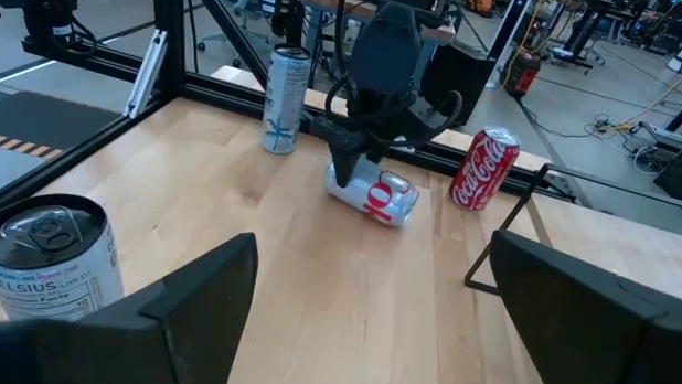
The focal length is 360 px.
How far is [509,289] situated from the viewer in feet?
0.31

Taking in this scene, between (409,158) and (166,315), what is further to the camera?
(409,158)

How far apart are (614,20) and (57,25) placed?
6087 millimetres

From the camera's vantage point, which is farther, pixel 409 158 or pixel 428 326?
pixel 409 158

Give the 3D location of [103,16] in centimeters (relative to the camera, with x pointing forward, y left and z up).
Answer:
(315.0, 215.1, 159.2)

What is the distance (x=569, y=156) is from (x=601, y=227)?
10.536ft

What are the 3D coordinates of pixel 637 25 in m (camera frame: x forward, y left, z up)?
(4.683, -3.879, 2.173)

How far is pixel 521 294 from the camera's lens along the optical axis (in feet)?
0.30

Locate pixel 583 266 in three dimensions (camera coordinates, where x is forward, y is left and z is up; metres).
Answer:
(0.082, -0.055, -0.017)

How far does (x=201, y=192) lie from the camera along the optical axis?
45.8 cm

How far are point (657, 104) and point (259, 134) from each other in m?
5.17

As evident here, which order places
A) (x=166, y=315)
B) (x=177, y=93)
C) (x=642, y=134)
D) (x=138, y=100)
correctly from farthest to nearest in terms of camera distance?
(x=642, y=134)
(x=177, y=93)
(x=138, y=100)
(x=166, y=315)

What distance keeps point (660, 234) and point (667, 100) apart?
5.43m

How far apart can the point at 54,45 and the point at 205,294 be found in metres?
0.80

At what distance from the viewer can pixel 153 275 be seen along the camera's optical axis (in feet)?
1.15

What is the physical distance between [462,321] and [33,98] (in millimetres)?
2477

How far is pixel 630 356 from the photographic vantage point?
6.2 centimetres

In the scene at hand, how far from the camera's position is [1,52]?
2230 mm

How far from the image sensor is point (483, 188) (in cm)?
52.8

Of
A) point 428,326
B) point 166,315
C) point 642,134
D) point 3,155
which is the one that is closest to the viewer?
point 166,315

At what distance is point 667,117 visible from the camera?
12.850 feet

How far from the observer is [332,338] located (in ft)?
1.12

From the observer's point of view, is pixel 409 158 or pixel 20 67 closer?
pixel 409 158
